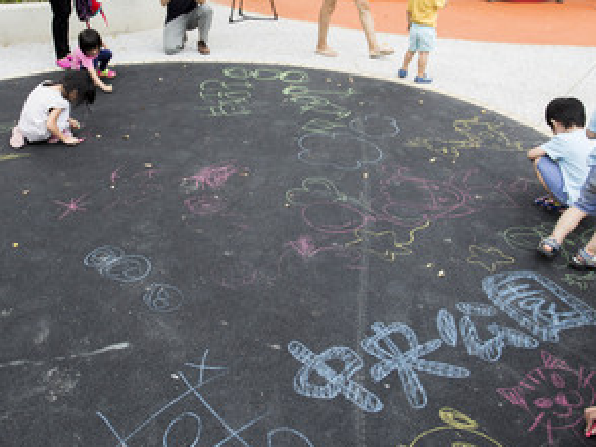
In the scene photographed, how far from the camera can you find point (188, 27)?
22.0 ft

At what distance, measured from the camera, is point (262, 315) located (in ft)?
9.16

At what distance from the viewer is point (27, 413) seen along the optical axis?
225 cm

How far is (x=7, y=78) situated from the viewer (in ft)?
18.8

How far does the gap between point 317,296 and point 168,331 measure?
709 millimetres

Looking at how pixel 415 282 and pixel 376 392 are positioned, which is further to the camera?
pixel 415 282

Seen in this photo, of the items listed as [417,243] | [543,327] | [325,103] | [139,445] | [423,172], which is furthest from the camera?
[325,103]

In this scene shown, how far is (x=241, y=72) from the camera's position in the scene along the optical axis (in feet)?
19.8

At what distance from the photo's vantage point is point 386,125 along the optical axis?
4780 mm

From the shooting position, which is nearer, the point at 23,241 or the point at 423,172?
the point at 23,241

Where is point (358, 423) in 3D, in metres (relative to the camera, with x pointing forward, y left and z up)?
(2.30, -0.21, -0.71)

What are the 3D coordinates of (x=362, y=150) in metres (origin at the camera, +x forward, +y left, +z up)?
(4.37, -0.44, 0.53)

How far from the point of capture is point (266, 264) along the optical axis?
3144 mm

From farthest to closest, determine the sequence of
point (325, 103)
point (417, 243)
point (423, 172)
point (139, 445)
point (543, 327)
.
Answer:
1. point (325, 103)
2. point (423, 172)
3. point (417, 243)
4. point (543, 327)
5. point (139, 445)

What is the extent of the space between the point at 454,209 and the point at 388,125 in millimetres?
1298

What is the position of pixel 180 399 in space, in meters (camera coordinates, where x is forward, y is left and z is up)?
(2.35, 0.45, -0.66)

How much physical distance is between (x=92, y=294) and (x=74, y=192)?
3.60 ft

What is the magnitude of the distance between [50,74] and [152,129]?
76.7 inches

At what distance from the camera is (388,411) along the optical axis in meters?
2.35

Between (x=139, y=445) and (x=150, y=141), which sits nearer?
(x=139, y=445)

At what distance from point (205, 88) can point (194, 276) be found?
2.98 metres

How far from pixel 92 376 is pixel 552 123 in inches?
109

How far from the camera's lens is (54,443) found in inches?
84.3
